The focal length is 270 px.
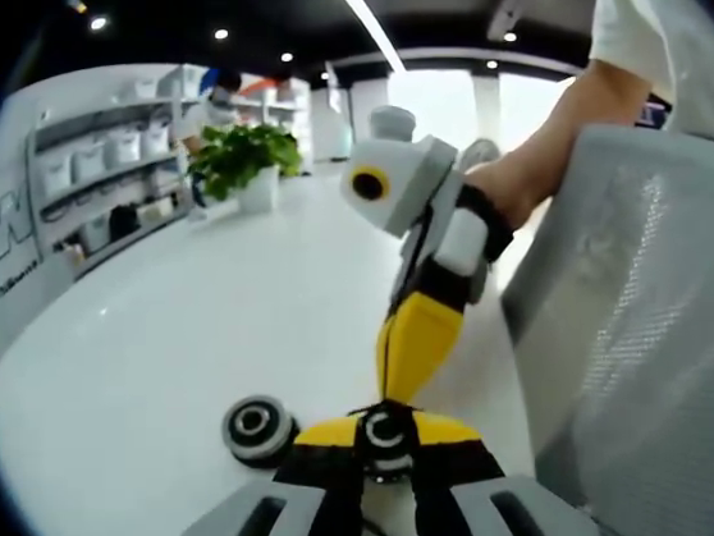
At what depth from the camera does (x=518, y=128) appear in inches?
153.24

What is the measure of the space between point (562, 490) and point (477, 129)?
17.546 feet

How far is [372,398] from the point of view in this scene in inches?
6.01

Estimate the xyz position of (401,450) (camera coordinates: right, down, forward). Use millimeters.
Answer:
(18, 79, 98)

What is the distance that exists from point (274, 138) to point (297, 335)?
0.695 m

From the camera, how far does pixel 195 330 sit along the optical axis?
0.799 feet

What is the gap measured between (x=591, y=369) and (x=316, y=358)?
0.192 metres

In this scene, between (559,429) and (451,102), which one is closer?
(559,429)

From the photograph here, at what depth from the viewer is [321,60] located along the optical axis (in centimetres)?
370.8

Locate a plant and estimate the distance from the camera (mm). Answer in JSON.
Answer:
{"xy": [245, 156], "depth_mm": 691}

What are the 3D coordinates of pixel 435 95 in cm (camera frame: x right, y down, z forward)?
(137.2, -327.1, 420.0)

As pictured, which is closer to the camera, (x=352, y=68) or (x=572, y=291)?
(x=572, y=291)

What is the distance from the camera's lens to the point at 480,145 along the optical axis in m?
0.870

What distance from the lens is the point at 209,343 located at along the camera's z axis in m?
0.221

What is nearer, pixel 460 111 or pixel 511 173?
pixel 511 173

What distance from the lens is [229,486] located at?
99 millimetres

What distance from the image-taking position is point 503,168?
0.632 feet

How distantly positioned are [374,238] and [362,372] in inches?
10.96
